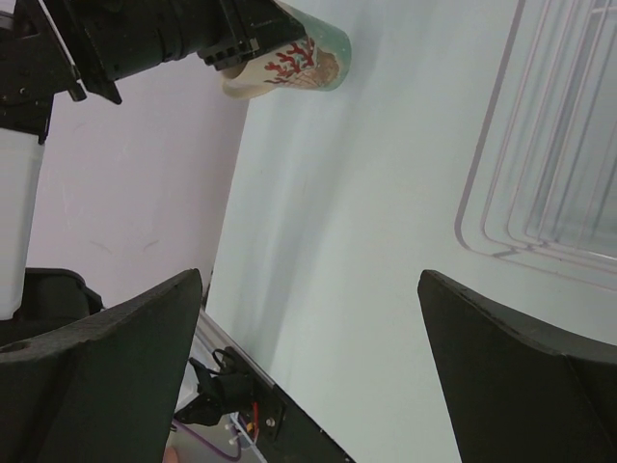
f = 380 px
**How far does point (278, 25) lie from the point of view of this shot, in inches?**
The camera sees point (278, 25) at a depth of 14.1 in.

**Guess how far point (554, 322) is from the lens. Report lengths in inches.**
The camera sees point (554, 322) at a depth of 12.6 in.

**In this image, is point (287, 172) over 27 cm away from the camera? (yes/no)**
yes

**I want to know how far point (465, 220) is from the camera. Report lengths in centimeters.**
In this image, the depth of point (465, 220) is roughly 39.0 cm.

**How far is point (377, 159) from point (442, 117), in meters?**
Point (442, 117) lies at a distance from point (377, 159) of about 0.098 m.

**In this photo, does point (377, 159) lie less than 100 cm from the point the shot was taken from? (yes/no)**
yes

